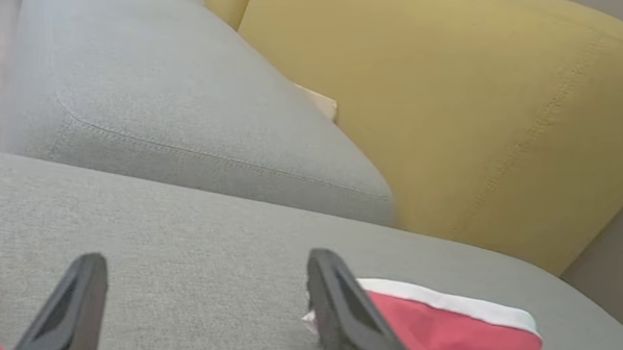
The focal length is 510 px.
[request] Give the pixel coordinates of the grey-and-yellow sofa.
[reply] (x=453, y=86)
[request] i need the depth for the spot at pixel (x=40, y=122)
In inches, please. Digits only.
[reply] 21.9
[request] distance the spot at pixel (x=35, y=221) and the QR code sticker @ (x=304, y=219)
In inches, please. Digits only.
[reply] no QR code sticker visible
